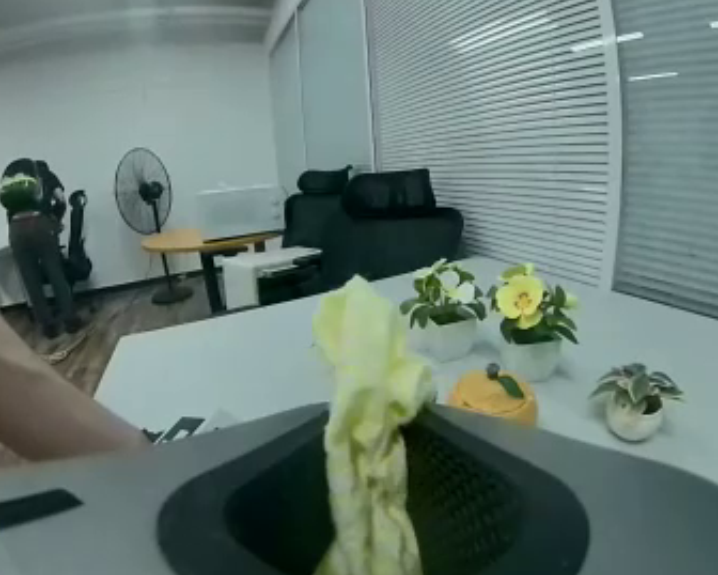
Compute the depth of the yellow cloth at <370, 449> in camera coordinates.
Around 0.10 meters.
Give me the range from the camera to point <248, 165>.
Around 3.22 meters.
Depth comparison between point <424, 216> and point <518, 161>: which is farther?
Point <424, 216>.
